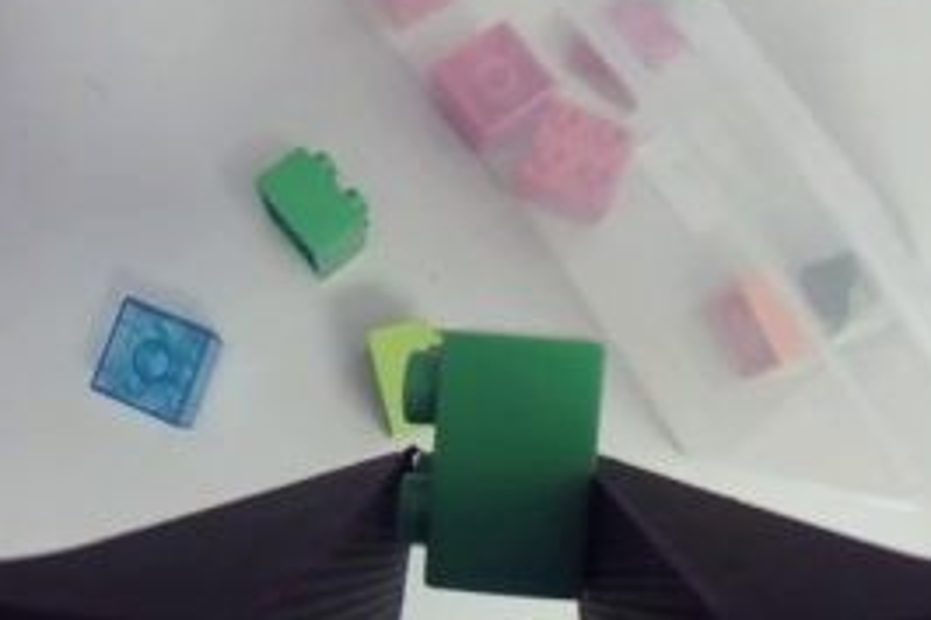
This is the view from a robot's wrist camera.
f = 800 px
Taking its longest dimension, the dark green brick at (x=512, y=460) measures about 0.031 m.
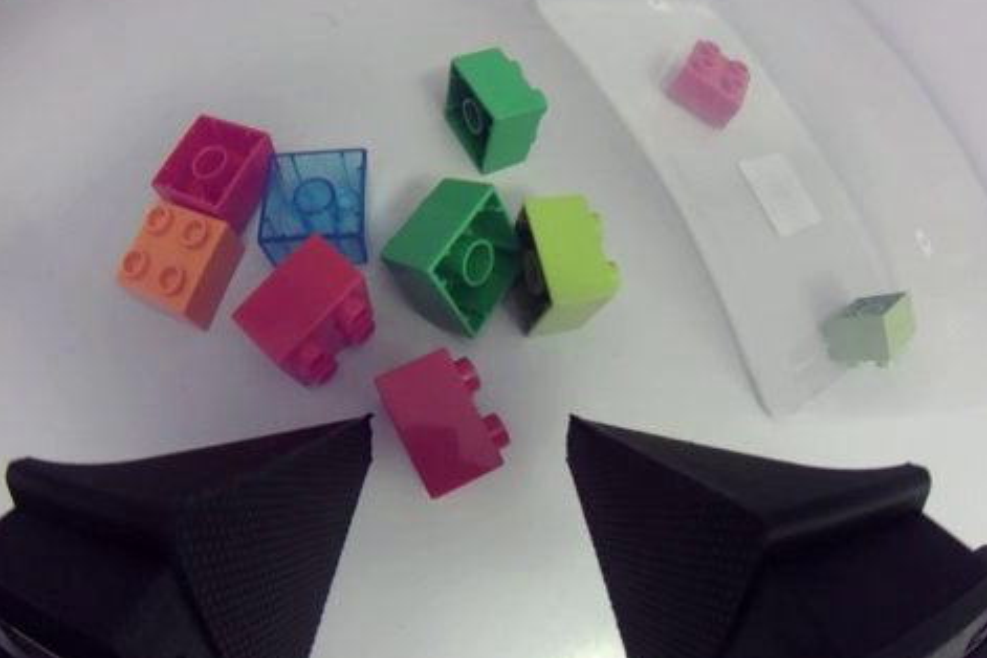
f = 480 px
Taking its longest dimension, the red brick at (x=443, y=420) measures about 0.032 m.
